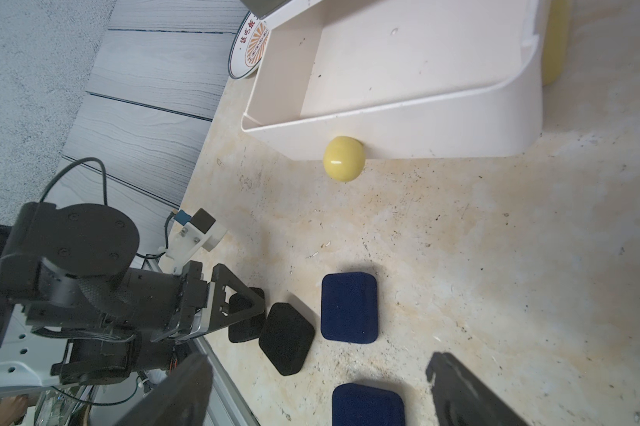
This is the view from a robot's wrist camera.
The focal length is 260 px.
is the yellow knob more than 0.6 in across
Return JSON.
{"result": true}
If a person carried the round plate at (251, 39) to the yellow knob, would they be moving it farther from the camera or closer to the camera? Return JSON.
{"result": "closer"}
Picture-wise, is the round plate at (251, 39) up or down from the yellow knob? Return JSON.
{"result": "up"}
